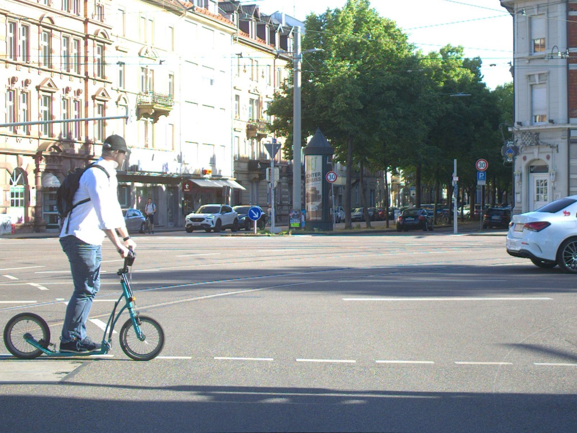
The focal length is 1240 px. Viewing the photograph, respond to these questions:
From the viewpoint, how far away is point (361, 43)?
67751 mm

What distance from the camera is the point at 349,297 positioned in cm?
1735

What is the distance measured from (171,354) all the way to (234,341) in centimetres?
122

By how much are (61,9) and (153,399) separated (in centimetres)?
6290

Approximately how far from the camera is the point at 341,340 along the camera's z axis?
488 inches

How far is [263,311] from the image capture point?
50.1ft

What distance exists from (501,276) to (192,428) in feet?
47.5

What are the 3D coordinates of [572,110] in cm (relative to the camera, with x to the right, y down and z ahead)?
(1322, -488, 5748)

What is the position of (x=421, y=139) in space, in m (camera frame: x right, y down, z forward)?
(7.55, -4.32, 69.92)

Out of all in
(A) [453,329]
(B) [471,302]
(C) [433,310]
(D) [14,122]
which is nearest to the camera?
(A) [453,329]

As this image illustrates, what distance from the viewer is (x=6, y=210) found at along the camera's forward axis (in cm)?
6325

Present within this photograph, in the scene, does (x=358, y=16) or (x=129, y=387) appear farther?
(x=358, y=16)

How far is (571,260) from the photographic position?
2211cm

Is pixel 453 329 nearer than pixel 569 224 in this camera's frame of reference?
Yes

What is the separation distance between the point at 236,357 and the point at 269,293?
659 centimetres

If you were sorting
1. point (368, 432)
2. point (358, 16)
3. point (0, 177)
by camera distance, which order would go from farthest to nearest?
point (358, 16), point (0, 177), point (368, 432)

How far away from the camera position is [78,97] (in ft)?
235

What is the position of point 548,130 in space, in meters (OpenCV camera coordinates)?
(12.35, -4.05, 58.62)

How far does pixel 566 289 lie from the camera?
18990 millimetres

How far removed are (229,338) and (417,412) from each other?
14.2 feet

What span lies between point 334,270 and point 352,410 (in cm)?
1453

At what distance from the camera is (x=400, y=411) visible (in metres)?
8.53

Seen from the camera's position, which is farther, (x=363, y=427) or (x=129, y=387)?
(x=129, y=387)
